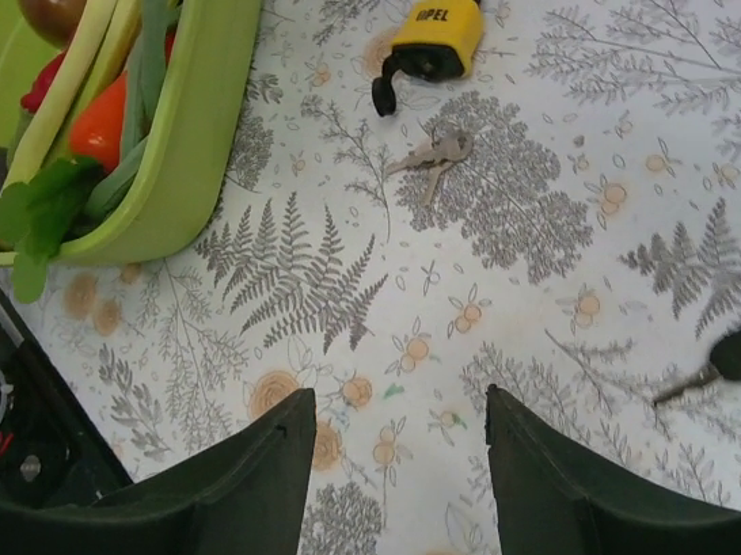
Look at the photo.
If this photo were turned upside down, which would then appear higher in it: the padlock or the plain keys at pixel (432, 152)?
Answer: the plain keys
If you rotated this photo by 180 degrees, would the plain keys at pixel (432, 152) be the higher of the two, compared with the padlock?
Answer: yes
